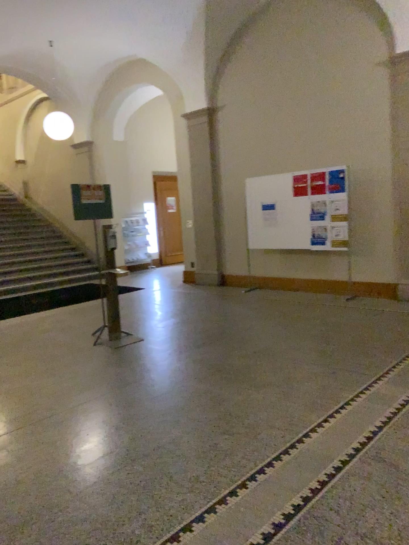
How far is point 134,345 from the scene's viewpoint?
4.92 metres

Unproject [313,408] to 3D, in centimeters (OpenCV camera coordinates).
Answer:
(75, 97, 311)

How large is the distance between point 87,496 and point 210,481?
2.07 ft

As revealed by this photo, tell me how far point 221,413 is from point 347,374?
1.16 metres

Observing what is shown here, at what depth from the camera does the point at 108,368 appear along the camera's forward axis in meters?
4.24

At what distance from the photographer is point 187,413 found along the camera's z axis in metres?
3.19

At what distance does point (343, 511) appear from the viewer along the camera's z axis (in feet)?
6.80

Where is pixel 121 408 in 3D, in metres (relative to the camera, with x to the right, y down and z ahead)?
(-0.60, 1.04, 3.32)

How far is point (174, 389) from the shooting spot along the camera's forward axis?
11.9 feet

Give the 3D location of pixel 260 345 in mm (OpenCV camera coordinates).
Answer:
(577, 803, 4656)

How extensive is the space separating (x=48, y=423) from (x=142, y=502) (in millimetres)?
1222

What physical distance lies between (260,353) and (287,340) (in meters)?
0.47

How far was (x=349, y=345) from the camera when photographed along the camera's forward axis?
4395 millimetres

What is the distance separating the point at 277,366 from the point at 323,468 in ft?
5.31

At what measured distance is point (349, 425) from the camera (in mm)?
2789

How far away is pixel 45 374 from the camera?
164 inches

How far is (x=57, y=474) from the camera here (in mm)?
2516
